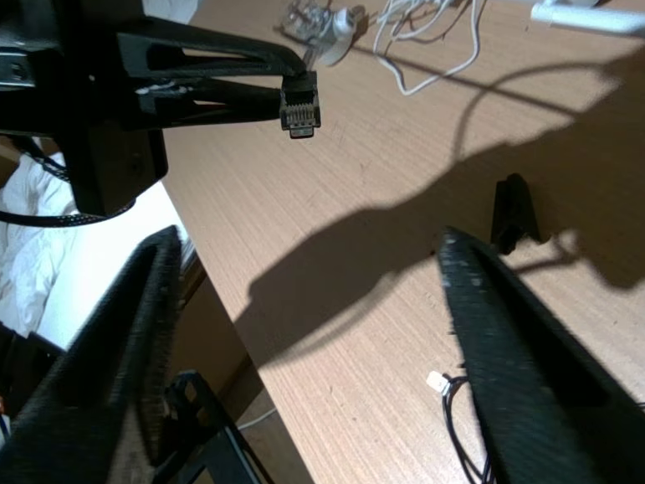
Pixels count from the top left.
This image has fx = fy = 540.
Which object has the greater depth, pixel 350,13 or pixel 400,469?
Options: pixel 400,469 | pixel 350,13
pixel 350,13

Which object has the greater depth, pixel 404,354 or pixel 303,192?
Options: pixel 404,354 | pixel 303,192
pixel 303,192

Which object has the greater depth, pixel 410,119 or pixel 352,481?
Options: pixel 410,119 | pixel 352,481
pixel 410,119

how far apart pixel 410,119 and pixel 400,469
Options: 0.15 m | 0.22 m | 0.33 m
0.33 m

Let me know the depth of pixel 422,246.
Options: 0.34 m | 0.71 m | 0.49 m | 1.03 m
0.49 m

